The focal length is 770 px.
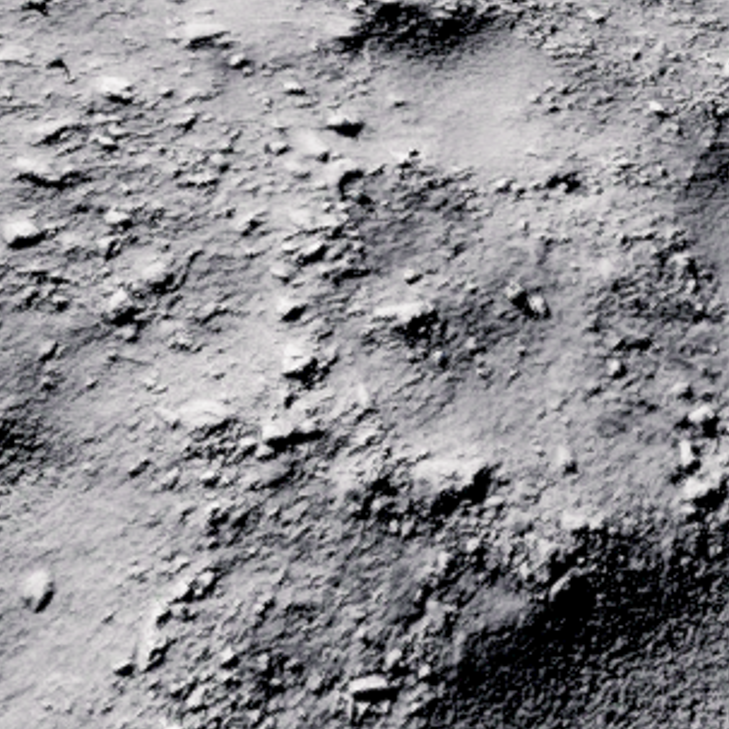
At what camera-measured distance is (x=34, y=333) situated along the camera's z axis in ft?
5.57

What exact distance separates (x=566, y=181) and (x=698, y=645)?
1.32 m

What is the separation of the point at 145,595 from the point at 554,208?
151 centimetres

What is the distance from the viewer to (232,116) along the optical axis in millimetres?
2140

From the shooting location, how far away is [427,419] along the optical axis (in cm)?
180

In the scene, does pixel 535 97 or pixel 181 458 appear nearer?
pixel 181 458

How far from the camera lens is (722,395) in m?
2.03

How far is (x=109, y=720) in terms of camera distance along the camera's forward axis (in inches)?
55.0

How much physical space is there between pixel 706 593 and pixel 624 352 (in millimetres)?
602

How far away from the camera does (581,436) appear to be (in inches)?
73.8

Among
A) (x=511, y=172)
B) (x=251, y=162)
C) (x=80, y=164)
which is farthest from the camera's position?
(x=511, y=172)

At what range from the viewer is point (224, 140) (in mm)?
2090

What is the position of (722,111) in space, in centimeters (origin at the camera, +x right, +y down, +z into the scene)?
(134, -94, 271)

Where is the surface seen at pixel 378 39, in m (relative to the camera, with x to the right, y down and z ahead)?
(0.05, -1.10, 2.46)

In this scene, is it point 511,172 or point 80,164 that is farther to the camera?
point 511,172

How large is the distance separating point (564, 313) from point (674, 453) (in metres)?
0.44

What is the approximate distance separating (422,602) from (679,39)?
248 cm

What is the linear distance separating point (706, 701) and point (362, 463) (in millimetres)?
830

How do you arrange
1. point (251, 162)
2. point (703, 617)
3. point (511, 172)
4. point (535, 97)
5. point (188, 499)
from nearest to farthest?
1. point (188, 499)
2. point (703, 617)
3. point (251, 162)
4. point (511, 172)
5. point (535, 97)

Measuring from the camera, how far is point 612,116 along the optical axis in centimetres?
255

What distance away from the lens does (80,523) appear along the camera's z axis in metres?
1.53

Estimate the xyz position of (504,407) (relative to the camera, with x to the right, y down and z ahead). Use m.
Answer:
(0.34, 0.09, 1.87)

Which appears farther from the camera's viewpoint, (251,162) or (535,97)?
(535,97)
